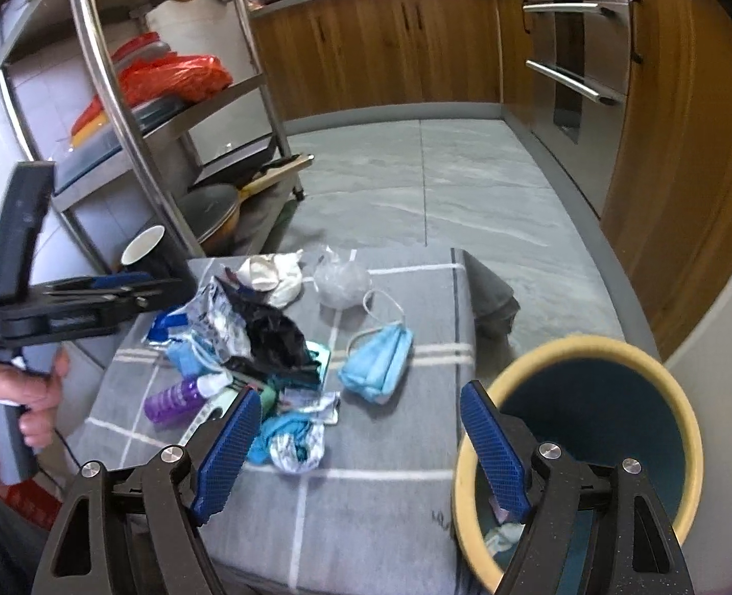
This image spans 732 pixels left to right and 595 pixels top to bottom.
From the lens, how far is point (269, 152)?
2.697 feet

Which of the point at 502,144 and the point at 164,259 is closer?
the point at 164,259

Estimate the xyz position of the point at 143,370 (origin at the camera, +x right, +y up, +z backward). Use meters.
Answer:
(-0.316, -0.101, -0.356)

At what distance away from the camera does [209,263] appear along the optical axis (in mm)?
484

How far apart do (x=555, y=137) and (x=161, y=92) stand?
1045 mm

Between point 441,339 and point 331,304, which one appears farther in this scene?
point 331,304

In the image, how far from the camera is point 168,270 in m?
0.388

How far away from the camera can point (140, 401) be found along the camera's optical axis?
1.057 feet

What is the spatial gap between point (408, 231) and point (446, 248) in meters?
0.432

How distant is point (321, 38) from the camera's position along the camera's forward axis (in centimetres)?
114.6

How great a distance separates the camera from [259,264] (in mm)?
388

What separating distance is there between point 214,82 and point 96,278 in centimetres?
50.0

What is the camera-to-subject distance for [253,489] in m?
0.240

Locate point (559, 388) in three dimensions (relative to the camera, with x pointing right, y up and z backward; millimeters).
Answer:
(205, -94, -277)

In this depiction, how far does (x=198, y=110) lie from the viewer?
47.4 cm

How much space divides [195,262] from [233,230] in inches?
7.88

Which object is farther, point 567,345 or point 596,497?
point 567,345

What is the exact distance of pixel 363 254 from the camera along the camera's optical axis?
429 mm

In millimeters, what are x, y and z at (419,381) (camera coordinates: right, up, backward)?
(52, -80, -292)

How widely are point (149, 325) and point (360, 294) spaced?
1.137 ft

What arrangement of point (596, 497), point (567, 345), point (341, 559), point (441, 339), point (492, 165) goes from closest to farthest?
point (596, 497), point (341, 559), point (567, 345), point (441, 339), point (492, 165)

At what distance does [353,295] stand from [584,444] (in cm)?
37.3

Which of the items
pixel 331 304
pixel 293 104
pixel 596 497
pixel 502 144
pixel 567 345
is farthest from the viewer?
pixel 293 104
